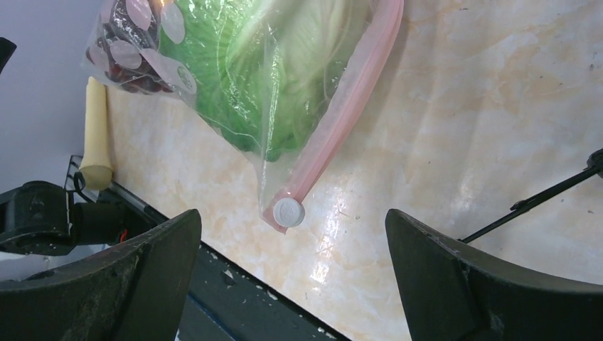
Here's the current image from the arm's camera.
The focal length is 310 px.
viewer distance to the leafy green lettuce @ (284, 71): 19 cm.
Euclidean the thin pinkish zipper strip @ (348, 106)–the leafy green lettuce @ (284, 71): 4 cm.
the spot at pixel (473, 195) range from camera: 20 cm.
line length the spot at pixel (281, 56) to the spot at pixel (473, 195): 15 cm.
further back: the spot at pixel (557, 82) or the spot at pixel (114, 35): The spot at pixel (114, 35).
true distance the spot at pixel (114, 35) to the spot at pixel (357, 190): 24 cm.
the spot at pixel (420, 81)/the spot at pixel (281, 56) farther from lens: The spot at pixel (420, 81).
larger camera distance the spot at pixel (314, 234) or the thin pinkish zipper strip @ (348, 106): The spot at pixel (314, 234).
